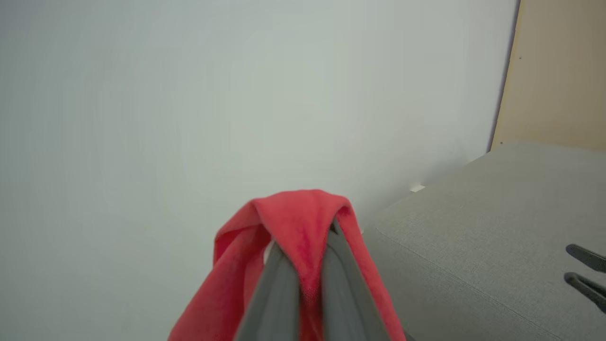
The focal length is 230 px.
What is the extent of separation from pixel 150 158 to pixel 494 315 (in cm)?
75.7

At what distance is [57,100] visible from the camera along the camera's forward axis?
1.270 ft

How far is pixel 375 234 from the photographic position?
638mm

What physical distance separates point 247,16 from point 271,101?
0.196 metres

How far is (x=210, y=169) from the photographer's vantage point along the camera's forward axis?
0.579m

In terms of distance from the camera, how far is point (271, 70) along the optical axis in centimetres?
58.7

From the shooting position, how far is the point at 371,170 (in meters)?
0.929

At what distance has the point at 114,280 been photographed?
53.1cm

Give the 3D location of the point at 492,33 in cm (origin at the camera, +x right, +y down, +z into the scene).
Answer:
(96.5, -75.9, 112.1)

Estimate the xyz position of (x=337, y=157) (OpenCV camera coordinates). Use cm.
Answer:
(11.8, -8.2, 80.6)

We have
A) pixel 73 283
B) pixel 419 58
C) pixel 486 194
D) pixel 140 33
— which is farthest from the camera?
pixel 419 58

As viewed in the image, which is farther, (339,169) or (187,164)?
(339,169)

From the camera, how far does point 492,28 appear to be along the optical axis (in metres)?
1.107

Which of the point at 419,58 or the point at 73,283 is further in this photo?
the point at 419,58

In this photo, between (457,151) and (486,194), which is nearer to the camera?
(486,194)

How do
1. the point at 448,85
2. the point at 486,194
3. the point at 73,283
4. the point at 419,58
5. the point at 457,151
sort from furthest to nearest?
the point at 457,151 > the point at 448,85 > the point at 419,58 > the point at 486,194 > the point at 73,283

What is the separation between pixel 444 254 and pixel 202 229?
23.62 inches

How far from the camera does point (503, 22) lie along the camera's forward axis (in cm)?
115.4

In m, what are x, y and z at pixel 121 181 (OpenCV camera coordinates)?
(-0.390, 0.000, 0.482)

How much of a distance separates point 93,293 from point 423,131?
127.6 cm

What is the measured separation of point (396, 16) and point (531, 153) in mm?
730

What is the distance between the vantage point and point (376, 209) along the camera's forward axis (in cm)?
102.9

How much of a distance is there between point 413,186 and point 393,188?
16.2cm
